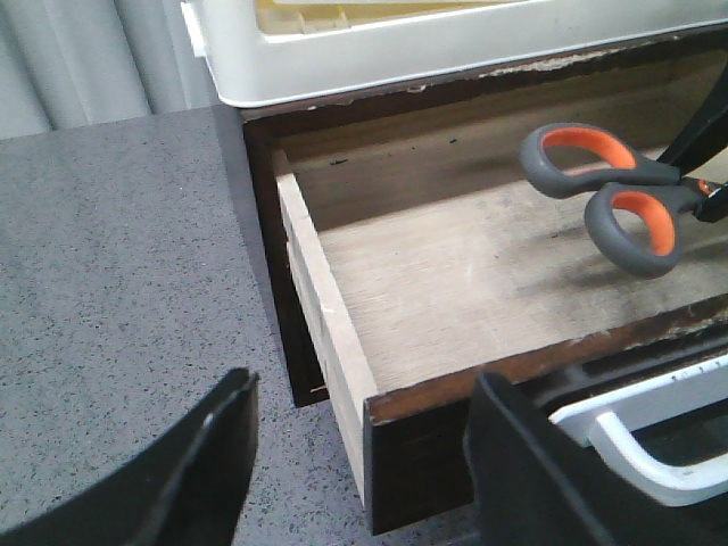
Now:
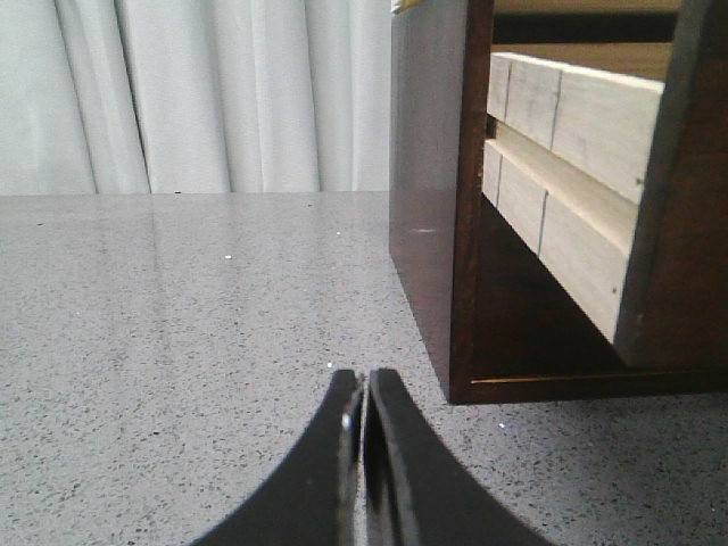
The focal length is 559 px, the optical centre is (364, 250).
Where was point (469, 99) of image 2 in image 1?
[264, 217]
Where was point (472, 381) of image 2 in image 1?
[311, 390]
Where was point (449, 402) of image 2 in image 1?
[296, 405]
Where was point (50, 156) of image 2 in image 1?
out of view
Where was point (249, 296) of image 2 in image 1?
[105, 303]
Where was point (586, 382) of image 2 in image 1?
hidden
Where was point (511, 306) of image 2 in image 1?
hidden
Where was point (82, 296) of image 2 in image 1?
out of view
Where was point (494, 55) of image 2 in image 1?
[280, 184]
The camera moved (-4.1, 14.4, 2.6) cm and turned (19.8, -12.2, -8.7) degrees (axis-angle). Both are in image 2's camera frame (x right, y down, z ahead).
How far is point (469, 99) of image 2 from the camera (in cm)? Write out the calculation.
Match in image 1: (264, 217)
Lens distortion: small
Corrected for the turn = (264, 217) rotated by (-19.8, 12.2, 8.7) degrees = (375, 408)
Disparity in y = 408 - 99 = 309 px
Pixels from centre = 408 - 250 = 158 px
Depth = (focal length × move down - pixels from centre × move ahead) / disparity = (559 × 14.4 - 158 × 2.6) / 309 = (8049.6 - 410.8) / 309 = 7638.8 / 309 = 24.7 cm
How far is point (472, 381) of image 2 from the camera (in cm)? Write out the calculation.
Match in image 1: (311, 390)
Lens distortion: small
Corrected for the turn = (311, 390) rotated by (-19.8, 12.2, 8.7) degrees = (392, 622)
Disparity in y = 622 - 381 = 241 px
Pixels from centre = 622 - 250 = 372 px
Depth = (focal length × move down - pixels from centre × move ahead) / disparity = (559 × 14.4 - 372 × 2.6) / 241 = (8049.6 - 967.2) / 241 = 7082.4 / 241 = 29.4 cm
